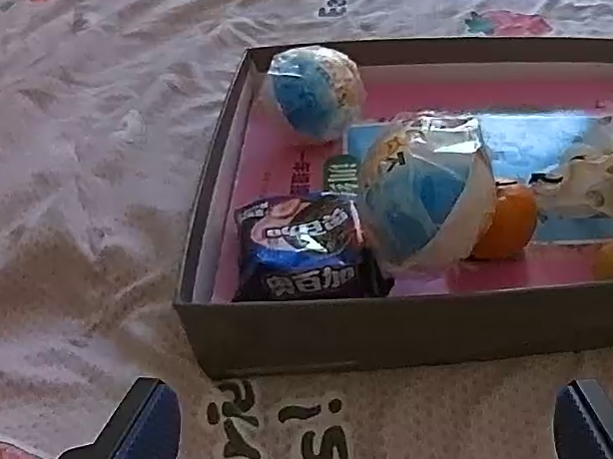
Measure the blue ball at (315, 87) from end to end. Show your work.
Real span ~ 5.1 cm
Edge pixels: (315, 46), (315, 142)
Span in pixels = 142 - 46 = 96 px
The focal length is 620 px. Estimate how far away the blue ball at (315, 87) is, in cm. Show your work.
Depth = focal length * real span / span in pixels = 620 * 5.1 / 96 = 32.9 cm
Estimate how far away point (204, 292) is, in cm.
23.5
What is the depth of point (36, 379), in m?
0.211
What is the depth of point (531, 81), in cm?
39.6
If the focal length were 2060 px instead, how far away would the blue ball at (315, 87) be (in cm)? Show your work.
Depth = focal length * real span / span in pixels = 2060 * 5.1 / 96 = 109.4 cm
